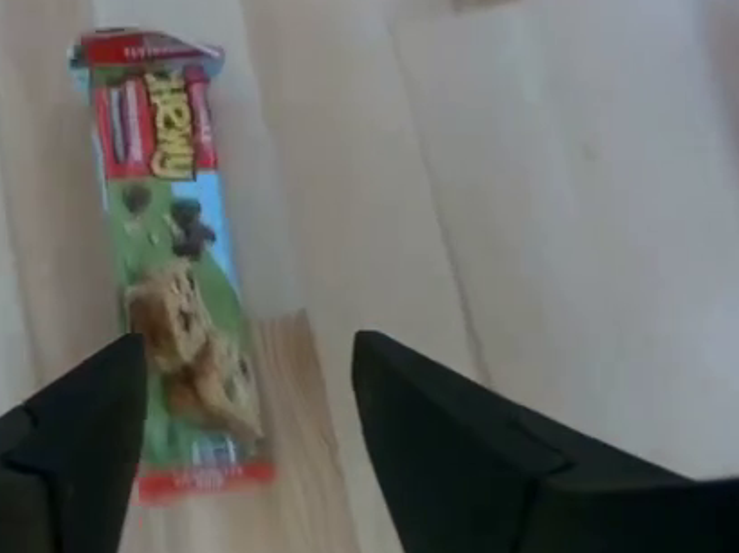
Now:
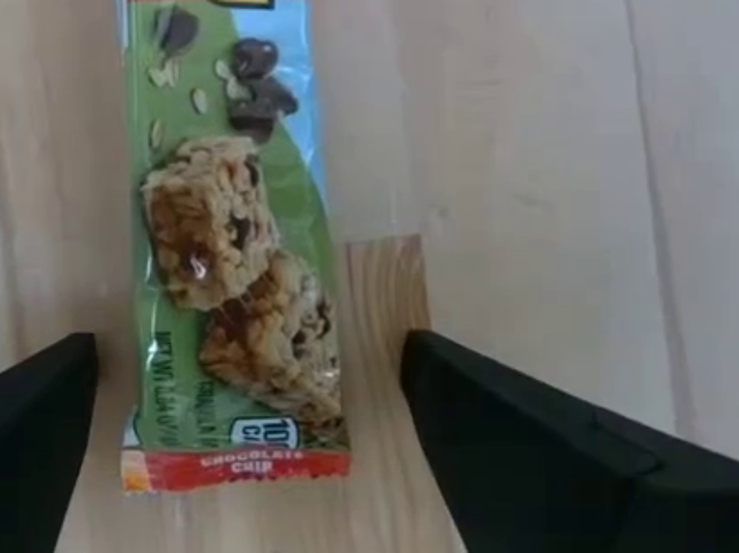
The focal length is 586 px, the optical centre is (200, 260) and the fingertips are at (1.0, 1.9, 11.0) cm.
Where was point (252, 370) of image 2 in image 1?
[202, 411]
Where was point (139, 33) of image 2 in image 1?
[114, 200]
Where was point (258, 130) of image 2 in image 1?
[191, 254]
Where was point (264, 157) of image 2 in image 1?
[196, 271]
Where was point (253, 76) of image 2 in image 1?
[186, 221]
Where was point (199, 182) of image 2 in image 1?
[158, 291]
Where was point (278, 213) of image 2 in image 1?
[209, 306]
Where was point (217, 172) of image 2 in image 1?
[169, 283]
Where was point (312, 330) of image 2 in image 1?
[238, 381]
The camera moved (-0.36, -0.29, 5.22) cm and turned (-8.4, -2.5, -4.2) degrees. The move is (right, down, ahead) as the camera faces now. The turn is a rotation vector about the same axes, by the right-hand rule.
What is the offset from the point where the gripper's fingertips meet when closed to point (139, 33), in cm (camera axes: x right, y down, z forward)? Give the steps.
Same point in image 1: (114, 200)
Lens distortion: small
Corrected for the turn = (114, 200) rotated by (8.4, 2.5, 4.2) degrees = (146, 106)
Shift in y = 106 − 33 = 73 px
Pixels from centre = 106 − 260 = -154 px
Depth = (focal length × move down − pixels from centre × move ahead) / shift = (586 × (-0.29) − (-154) × 5.22) / 73 = (-169.94 − (-803.88)) / 73 = 633.94 / 73 = 8.7 cm
Right of the camera = (x − centre x) × depth / focal length = (139 − 200) × 8.7 / 586 = -0.9 cm
Down from the camera = (y − centre y) × depth / focal length = (33 − 260) × 8.7 / 586 = -3.4 cm
Offset = (right, down, depth) − fingertips = (-0.9, -3.4, 8.7) − (1.0, 1.9, 11.0) = (-1.9, -5.3, -2.3) cm
Is that point where the fingertips would close? no
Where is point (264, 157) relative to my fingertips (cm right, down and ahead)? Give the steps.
Same point in image 1: (196, 271)
Lens distortion: small
Corrected for the turn = (196, 271) rotated by (8.4, 2.5, 4.2) degrees = (224, 185)
Shift in x = 224 − 264 = -40 px
Pixels from centre = 224 − 200 = 24 px
Depth = (focal length × move right − pixels from centre × move ahead) / shift = (586 × (-0.36) − 24 × 5.22) / (-40) = (-210.96 − 125.28) / (-40) = -336.24 / (-40) = 8.4 cm
Right of the camera = (x − centre x) × depth / focal length = (264 − 200) × 8.4 / 586 = 0.9 cm
Down from the camera = (y − centre y) × depth / focal length = (157 − 260) × 8.4 / 586 = -1.5 cm
Offset = (right, down, depth) − fingertips = (0.9, -1.5, 8.4) − (1.0, 1.9, 11.0) = (-0.1, -3.4, -2.6) cm
Is that point where the fingertips would close? no
